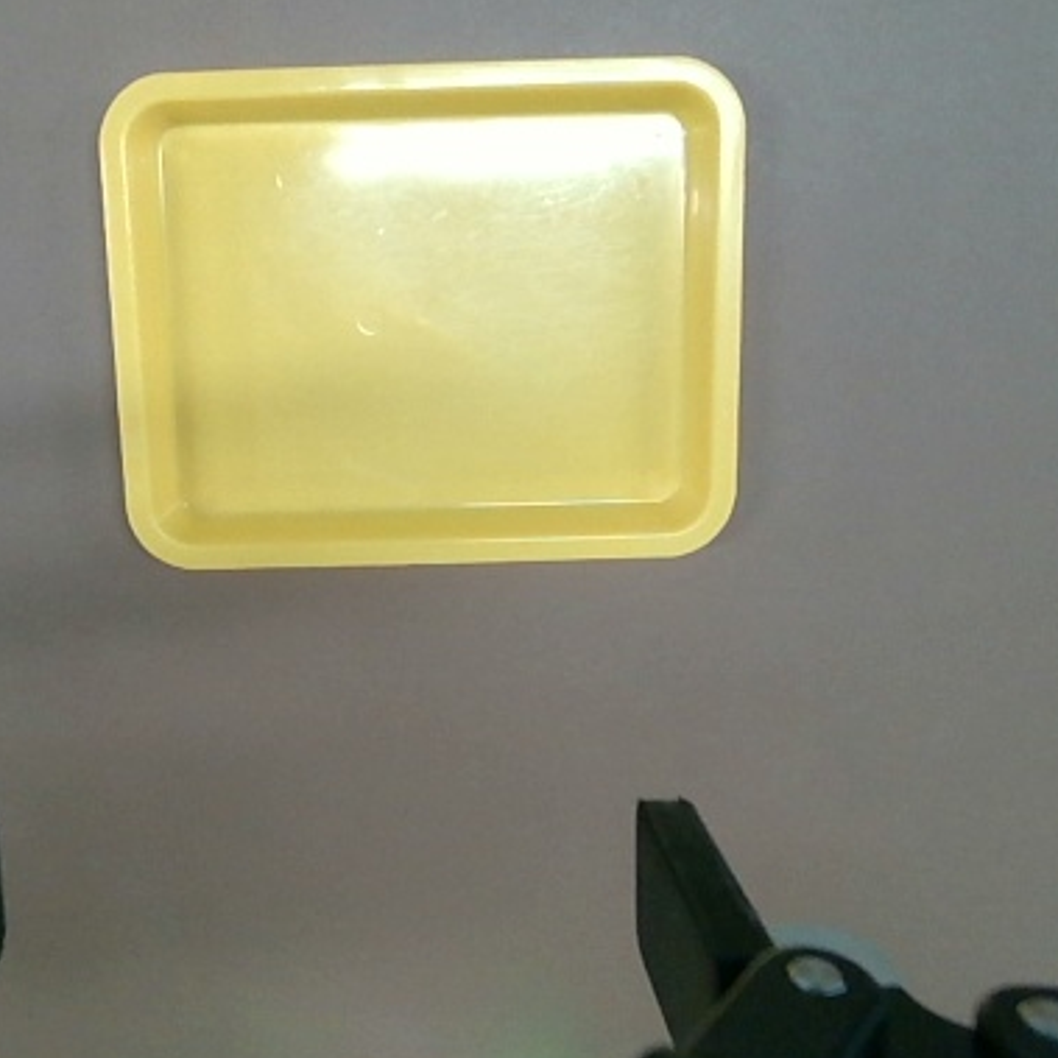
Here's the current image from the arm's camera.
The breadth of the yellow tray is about 32.8 cm.
